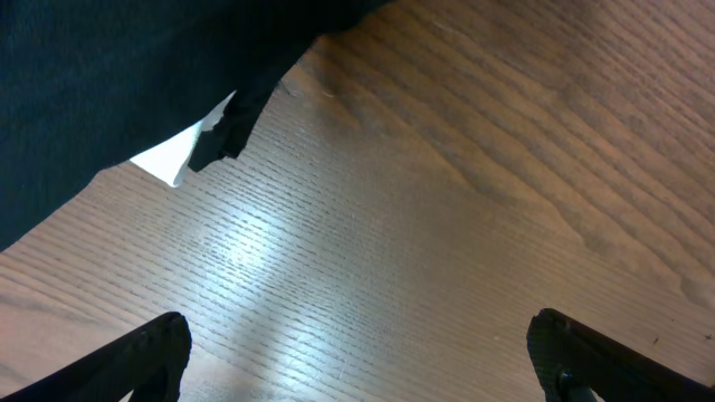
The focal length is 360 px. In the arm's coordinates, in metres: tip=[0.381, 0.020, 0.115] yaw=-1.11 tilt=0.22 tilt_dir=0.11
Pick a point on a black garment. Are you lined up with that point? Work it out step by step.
Black garment: pixel (120, 68)
Where the gripper would land: (342, 205)
Offset right in the image: about -0.064 m
Offset up in the image: about 0.066 m
Image right, in the arm's axes = (cos(yaw), sin(yaw)) = (cos(-1.11), sin(-1.11)) = (0.445, -0.896)
Image up, in the arm's axes = (-sin(yaw), cos(yaw)) = (0.896, 0.445)
Move = offset right * image right + offset up * image up = -0.064 * (0.445, -0.896) + 0.066 * (0.896, 0.445) = (0.031, 0.087) m
New position = tip + move = (0.381, 0.020) + (0.031, 0.087) = (0.412, 0.107) m
Distance to move = sqrt(0.031^2 + 0.087^2) = 0.092 m
Lined up (within 0.02 m)? 0.092 >= 0.02, so no
